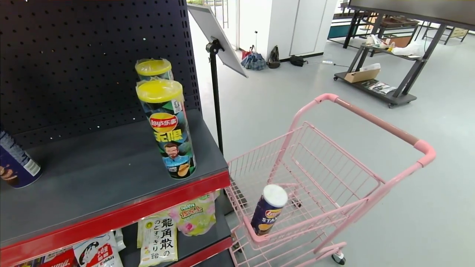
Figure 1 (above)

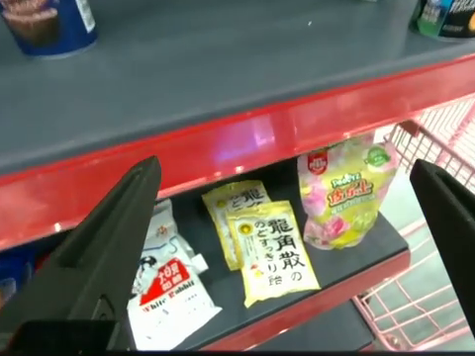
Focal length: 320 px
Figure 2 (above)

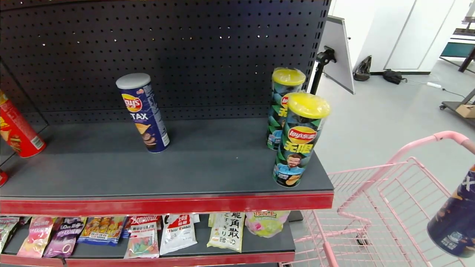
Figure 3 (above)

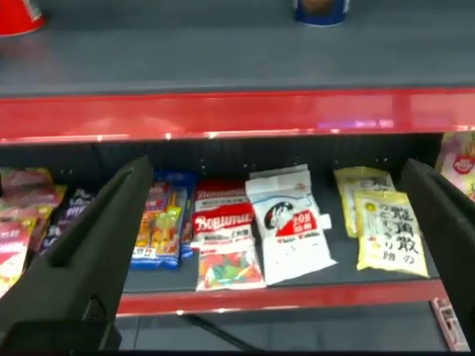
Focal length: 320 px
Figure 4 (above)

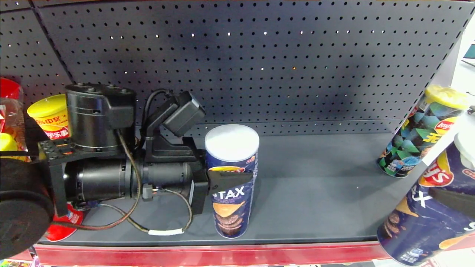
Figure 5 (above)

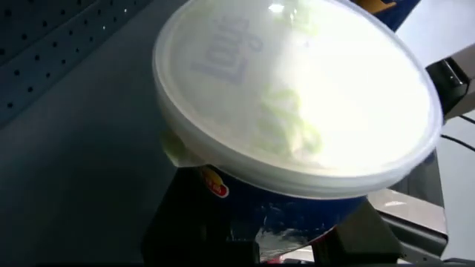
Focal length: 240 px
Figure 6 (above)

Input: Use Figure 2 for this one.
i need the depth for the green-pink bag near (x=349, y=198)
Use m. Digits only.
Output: 0.543
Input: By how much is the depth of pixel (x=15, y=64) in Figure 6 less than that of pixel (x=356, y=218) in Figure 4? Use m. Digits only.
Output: 0.425
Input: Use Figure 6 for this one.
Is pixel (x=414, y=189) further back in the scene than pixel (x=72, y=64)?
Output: yes
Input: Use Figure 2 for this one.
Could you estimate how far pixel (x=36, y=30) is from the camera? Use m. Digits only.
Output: 0.279
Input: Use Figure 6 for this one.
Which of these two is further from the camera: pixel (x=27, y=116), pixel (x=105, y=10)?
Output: pixel (x=105, y=10)
